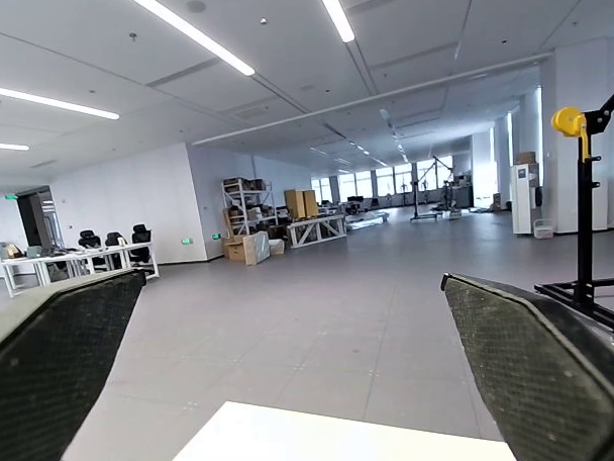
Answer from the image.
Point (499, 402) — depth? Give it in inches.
2.8

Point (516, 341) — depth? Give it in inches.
2.6

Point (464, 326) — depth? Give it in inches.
3.5

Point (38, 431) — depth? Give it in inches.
2.1

